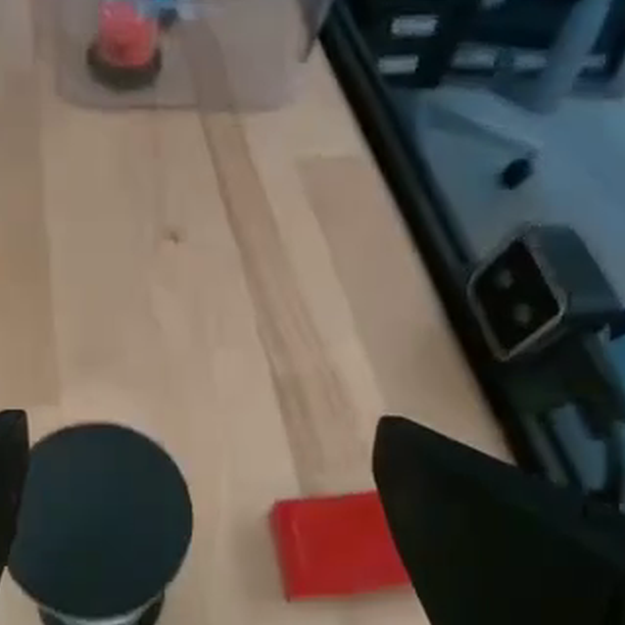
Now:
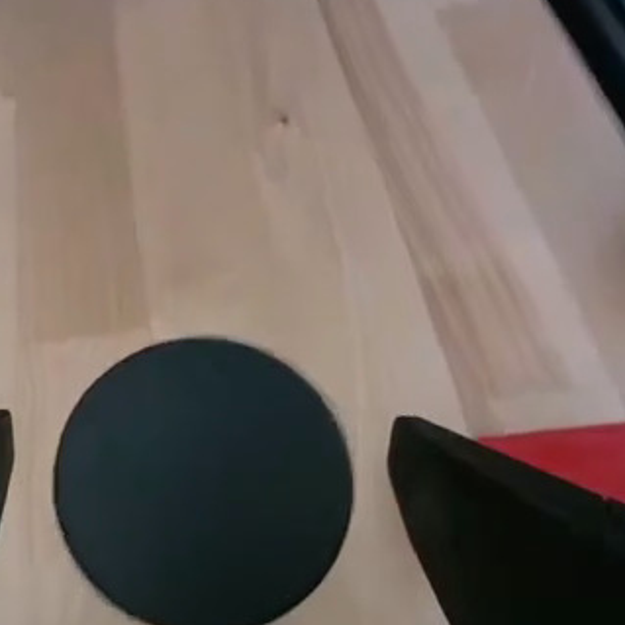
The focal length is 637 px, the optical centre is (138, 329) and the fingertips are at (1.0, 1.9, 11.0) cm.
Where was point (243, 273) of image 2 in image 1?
[137, 367]
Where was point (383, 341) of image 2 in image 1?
[242, 426]
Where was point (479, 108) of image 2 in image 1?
[324, 244]
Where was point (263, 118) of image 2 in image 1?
[159, 236]
